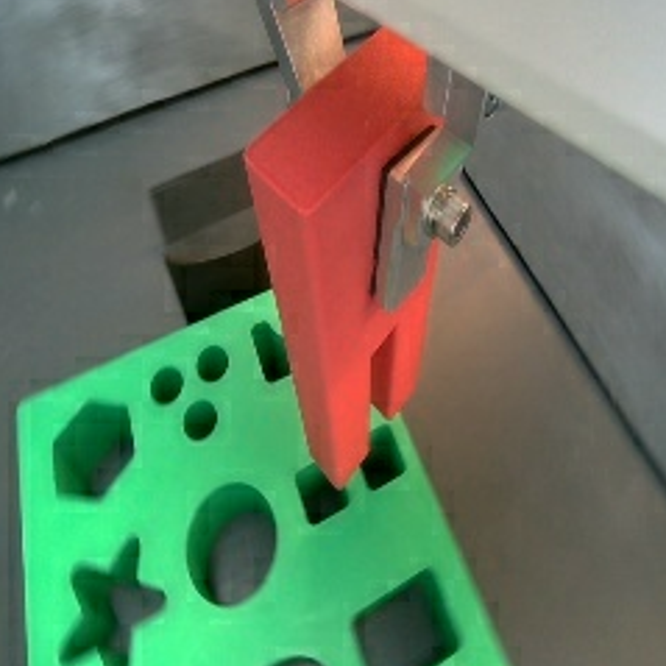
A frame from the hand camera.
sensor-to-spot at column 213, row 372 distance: 0.313 m.
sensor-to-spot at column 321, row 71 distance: 0.128 m.
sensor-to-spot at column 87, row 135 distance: 0.459 m.
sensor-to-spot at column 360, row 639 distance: 0.269 m.
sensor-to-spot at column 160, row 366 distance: 0.294 m.
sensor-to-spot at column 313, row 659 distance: 0.230 m.
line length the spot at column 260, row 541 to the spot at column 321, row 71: 0.235 m.
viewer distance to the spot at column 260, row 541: 0.291 m.
